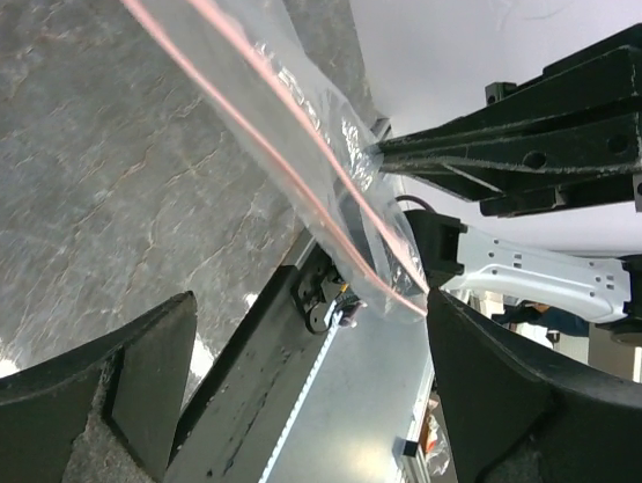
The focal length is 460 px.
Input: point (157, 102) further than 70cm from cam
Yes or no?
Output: No.
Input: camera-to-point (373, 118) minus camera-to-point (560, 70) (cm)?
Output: Approximately 48.7cm.
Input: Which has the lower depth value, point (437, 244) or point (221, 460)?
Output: Point (221, 460).
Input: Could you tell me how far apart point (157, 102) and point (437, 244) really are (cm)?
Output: Approximately 29.9cm.
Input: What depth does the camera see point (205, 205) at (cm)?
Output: Approximately 36.4cm.
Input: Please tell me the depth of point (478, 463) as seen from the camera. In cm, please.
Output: Approximately 10.2cm.
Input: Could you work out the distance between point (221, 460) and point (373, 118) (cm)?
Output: Approximately 52.1cm.
